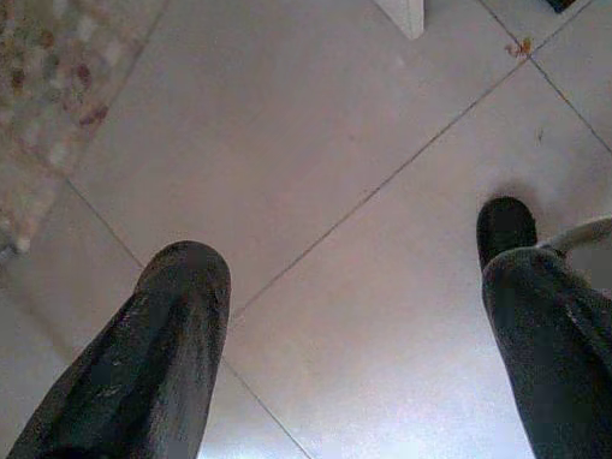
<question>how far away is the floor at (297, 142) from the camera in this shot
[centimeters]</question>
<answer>Approximately 64.6 centimeters</answer>
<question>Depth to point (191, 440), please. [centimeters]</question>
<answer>Approximately 7.8 centimeters</answer>
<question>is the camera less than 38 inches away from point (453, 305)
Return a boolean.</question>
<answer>True</answer>
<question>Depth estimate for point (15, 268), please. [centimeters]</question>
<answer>Approximately 78.3 centimeters</answer>
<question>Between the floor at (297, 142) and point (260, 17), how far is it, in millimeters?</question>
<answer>Approximately 165 millimeters</answer>
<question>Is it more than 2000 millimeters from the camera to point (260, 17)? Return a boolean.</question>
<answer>False</answer>
